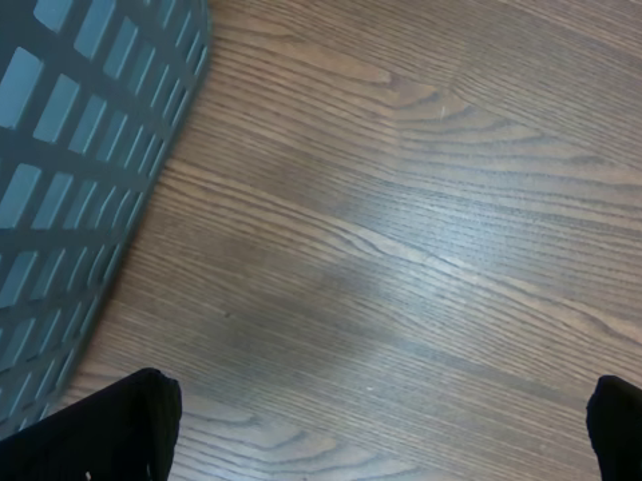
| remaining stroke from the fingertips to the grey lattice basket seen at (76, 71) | 10.8cm |
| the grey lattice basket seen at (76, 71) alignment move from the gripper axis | 11.7cm to the left; 5.8cm up |
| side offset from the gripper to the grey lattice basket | 11.7cm to the left |
